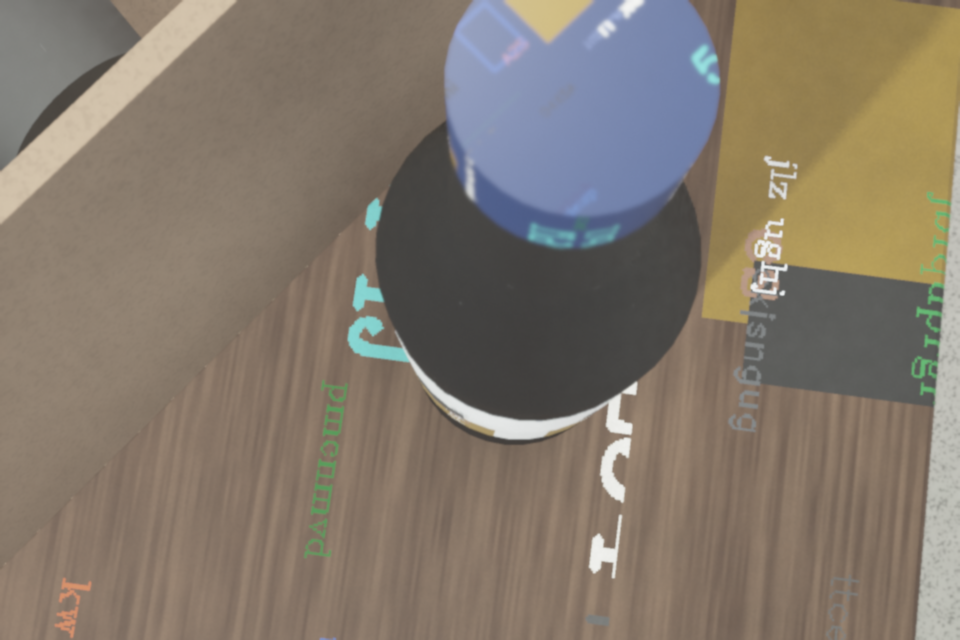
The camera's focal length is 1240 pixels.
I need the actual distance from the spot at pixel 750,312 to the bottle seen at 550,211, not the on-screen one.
About 244mm, straight-line.
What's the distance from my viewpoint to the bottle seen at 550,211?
Close to 132mm.
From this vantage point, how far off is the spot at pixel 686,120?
Looks like 134mm.
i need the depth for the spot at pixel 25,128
About 308mm from the camera.
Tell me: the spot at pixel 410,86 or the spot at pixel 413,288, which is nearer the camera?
The spot at pixel 413,288.
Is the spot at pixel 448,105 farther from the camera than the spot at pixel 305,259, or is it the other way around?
The spot at pixel 305,259, it's more distant.
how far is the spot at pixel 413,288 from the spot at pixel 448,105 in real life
Best guess: 77mm.
